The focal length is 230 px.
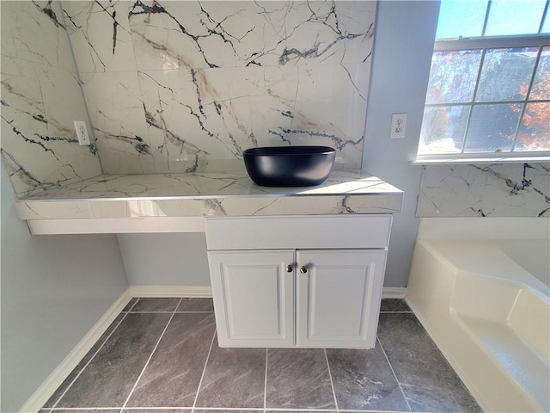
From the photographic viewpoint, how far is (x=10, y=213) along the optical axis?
88cm

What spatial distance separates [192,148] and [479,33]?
1563 millimetres

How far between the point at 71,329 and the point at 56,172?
762 millimetres

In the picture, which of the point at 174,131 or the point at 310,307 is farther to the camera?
the point at 174,131

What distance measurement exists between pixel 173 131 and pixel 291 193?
81 cm

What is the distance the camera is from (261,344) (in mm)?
1098

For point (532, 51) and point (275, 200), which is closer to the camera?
point (275, 200)

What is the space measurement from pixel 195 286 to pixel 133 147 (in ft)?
3.10

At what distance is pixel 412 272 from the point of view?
1.42 m

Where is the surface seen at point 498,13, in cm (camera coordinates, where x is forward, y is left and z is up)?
(111, -107, 93)

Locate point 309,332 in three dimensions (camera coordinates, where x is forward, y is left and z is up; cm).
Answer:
(106, -16, -58)

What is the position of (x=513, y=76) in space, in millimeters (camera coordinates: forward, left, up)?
(1164, -1197, 653)

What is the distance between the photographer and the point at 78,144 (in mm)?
1182

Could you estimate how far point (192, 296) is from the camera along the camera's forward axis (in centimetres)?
158

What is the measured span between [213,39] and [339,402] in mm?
1721

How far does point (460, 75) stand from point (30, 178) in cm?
204

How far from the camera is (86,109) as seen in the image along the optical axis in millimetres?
1226

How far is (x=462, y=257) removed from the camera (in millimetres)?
1182

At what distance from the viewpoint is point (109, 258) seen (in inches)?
54.9

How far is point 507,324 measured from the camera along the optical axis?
1068 millimetres

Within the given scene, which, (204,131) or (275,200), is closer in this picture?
(275,200)

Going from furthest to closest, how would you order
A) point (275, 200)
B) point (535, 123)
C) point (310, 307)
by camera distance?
point (535, 123), point (310, 307), point (275, 200)

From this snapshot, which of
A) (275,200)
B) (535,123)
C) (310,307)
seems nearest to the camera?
(275,200)
